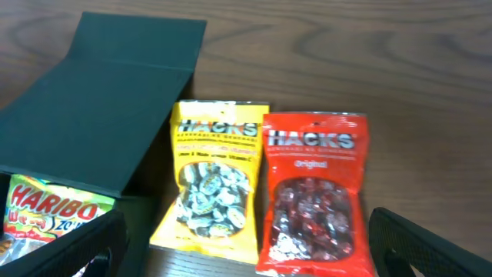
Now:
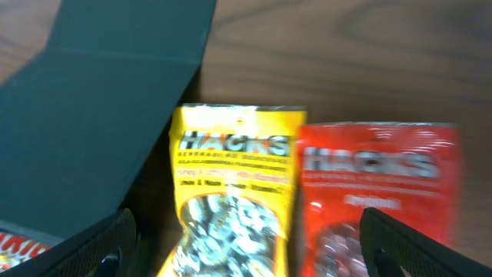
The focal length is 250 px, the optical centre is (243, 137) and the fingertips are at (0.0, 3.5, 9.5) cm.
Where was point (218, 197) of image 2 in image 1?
[206, 165]
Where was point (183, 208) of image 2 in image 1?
[180, 172]
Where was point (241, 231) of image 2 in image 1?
[222, 189]
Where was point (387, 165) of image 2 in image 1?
[323, 140]
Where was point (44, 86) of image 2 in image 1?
[69, 85]
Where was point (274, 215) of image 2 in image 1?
[246, 176]
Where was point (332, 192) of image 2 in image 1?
[286, 159]
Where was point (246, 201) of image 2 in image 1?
[226, 168]
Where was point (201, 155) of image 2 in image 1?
[194, 135]
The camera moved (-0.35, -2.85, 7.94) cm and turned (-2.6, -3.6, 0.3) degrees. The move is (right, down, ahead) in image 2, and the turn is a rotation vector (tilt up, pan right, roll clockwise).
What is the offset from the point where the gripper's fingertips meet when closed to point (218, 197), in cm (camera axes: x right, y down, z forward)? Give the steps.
Same point in image 1: (206, 165)
Lens distortion: small
Corrected for the turn = (206, 165) rotated by (2.6, 3.6, -0.3) degrees = (222, 154)
Parallax in y = 154 - 197 = -43 px
Pixels from centre = 154 - 137 = 17 px
Depth = (focal length * move down - pixels from centre * move ahead) / parallax = (250 * (-2.85) - 17 * 7.94) / (-43) = (-712.5 - 134.98) / (-43) = -847.48 / (-43) = 19.7 cm
Right of the camera = (x - centre x) * depth / focal length = (218 - 243) * 19.7 / 250 = -2.0 cm
Down from the camera = (y - centre y) * depth / focal length = (197 - 137) * 19.7 / 250 = 4.7 cm
From the fingertips = (right, down, depth) - fingertips = (-2.0, 4.7, 19.7) - (0.0, 3.5, 9.5) = (-2.0, 1.2, 10.2) cm
Between the fingers? no
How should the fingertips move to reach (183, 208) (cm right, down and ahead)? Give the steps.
Same point in image 1: (180, 172)
Lens distortion: small
Corrected for the turn = (180, 172) rotated by (2.6, 3.6, -0.3) degrees = (197, 160)
Parallax in y = 160 - 208 = -48 px
Pixels from centre = 160 - 137 = 23 px
Depth = (focal length * move down - pixels from centre * move ahead) / parallax = (250 * (-2.85) - 23 * 7.94) / (-48) = (-712.5 - 182.62) / (-48) = -895.12 / (-48) = 18.6 cm
Right of the camera = (x - centre x) * depth / focal length = (183 - 243) * 18.6 / 250 = -4.5 cm
Down from the camera = (y - centre y) * depth / focal length = (208 - 137) * 18.6 / 250 = 5.3 cm
From the fingertips = (right, down, depth) - fingertips = (-4.5, 5.3, 18.6) - (0.0, 3.5, 9.5) = (-4.5, 1.8, 9.1) cm
Between the fingers? no
